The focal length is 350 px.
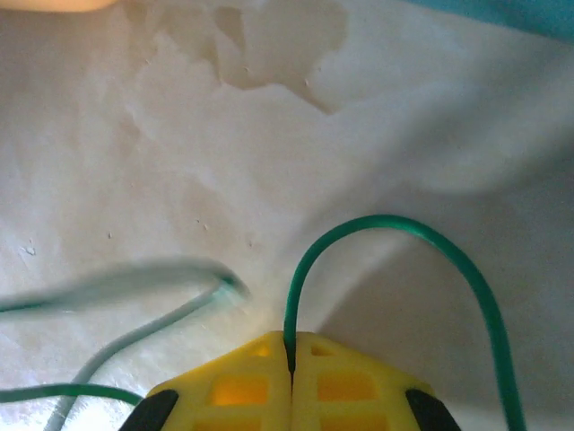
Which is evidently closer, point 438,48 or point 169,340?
point 438,48

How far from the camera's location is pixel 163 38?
108mm

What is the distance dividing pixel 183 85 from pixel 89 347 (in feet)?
0.336

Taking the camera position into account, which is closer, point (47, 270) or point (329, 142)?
point (329, 142)

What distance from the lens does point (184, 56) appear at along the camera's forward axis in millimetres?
105

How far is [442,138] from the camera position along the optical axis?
77 millimetres

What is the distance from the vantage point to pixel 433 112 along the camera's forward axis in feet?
0.254

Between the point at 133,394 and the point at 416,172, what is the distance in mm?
119

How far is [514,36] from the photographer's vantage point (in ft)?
0.230

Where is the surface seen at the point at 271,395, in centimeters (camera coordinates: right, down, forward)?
(-0.3, 3.2, 6.3)

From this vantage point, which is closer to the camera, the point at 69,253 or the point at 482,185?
the point at 482,185

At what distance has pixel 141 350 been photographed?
0.395 feet

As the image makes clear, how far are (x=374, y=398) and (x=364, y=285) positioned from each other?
0.089 ft

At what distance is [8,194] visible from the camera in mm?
147

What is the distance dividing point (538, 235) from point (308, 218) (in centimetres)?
5.0

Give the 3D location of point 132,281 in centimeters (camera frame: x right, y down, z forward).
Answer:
(-5.3, 2.1, 12.0)

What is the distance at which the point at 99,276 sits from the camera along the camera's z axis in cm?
12.7

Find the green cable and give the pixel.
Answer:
(386, 222)
